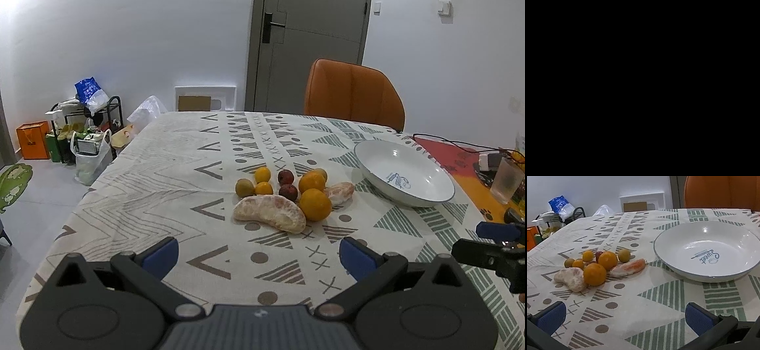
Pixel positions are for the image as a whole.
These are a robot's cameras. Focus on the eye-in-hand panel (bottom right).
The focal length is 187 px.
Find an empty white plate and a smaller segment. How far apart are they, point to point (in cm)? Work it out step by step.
Empty white plate: at (709, 251), depth ≈ 34.3 cm
Smaller segment: at (628, 268), depth ≈ 33.2 cm
Offset in the image plane ≈ 16.4 cm
Depth offset = 34.3 - 33.2 = 1.1 cm
Distance = √(offset in the image plane² + depth offset²) = √(16.4² + 1.1²) = 16.4 cm
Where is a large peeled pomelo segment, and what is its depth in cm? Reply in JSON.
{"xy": [572, 279], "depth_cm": 34.2}
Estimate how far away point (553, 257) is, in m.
0.458
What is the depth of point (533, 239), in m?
2.366
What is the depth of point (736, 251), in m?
0.319
